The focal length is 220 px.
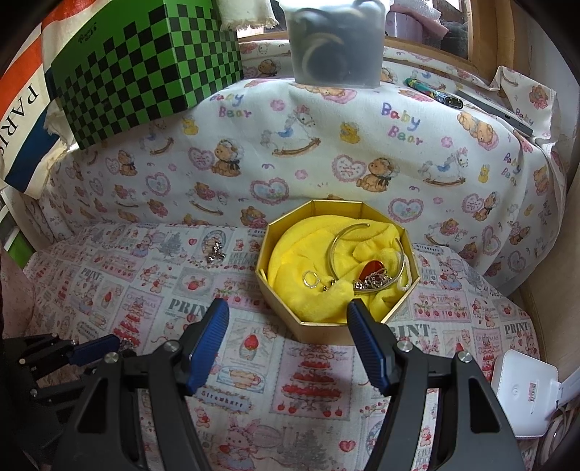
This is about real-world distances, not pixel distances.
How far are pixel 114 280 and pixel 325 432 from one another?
0.835 feet

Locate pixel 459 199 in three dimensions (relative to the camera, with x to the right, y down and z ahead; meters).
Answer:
(0.159, -0.042, 0.159)

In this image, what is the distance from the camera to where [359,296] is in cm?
15.8

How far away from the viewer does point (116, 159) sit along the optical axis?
0.606 ft

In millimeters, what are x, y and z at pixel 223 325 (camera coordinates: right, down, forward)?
(-33, 41, 103)

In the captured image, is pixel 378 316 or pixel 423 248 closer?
pixel 378 316

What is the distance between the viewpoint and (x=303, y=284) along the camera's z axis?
16.1 centimetres

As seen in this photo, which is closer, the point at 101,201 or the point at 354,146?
the point at 354,146

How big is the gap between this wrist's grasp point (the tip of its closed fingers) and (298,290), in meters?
0.022

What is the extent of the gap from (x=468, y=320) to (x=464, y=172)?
5.23 inches

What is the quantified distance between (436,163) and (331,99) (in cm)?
9.6

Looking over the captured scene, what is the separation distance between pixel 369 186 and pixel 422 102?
0.289ft

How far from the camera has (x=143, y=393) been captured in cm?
12.0

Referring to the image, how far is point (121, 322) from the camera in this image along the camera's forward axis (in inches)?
6.42

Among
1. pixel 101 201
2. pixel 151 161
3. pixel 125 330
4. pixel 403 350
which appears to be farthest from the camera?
pixel 101 201

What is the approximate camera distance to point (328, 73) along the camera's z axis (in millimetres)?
128

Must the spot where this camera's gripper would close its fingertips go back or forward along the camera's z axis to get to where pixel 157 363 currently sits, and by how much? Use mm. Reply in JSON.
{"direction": "back", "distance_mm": 69}

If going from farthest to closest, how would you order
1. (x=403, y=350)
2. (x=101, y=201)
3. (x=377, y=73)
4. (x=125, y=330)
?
1. (x=101, y=201)
2. (x=125, y=330)
3. (x=377, y=73)
4. (x=403, y=350)

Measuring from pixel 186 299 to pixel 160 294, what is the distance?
0.032m

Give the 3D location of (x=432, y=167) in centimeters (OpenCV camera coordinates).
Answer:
(11.6, -6.2, 14.3)

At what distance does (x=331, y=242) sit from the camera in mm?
193

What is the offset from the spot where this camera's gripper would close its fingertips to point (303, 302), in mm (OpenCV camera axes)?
(8, -2, 0)

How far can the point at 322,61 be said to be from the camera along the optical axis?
12.2cm

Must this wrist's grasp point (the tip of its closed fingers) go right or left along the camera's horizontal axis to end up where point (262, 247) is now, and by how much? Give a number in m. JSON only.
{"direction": "left", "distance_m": 0.021}

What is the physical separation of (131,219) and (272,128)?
24.7 cm

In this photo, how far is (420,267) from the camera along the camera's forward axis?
7.41 inches

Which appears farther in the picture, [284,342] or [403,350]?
[284,342]
